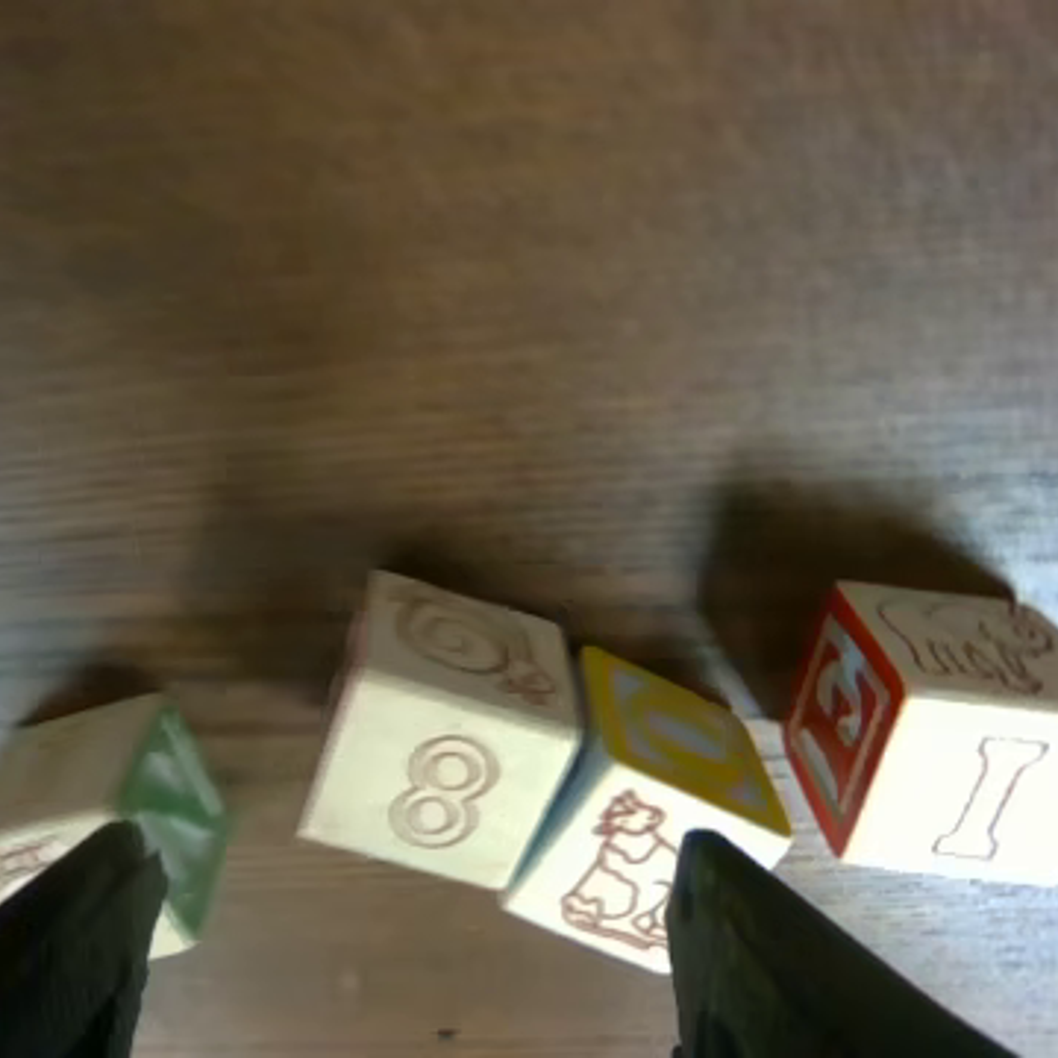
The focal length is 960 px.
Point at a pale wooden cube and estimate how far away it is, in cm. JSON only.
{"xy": [451, 747], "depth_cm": 12.4}
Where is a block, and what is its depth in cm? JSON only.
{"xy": [965, 730], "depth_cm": 11.9}
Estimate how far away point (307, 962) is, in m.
0.18
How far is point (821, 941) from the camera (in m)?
0.07
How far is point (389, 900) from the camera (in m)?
0.18
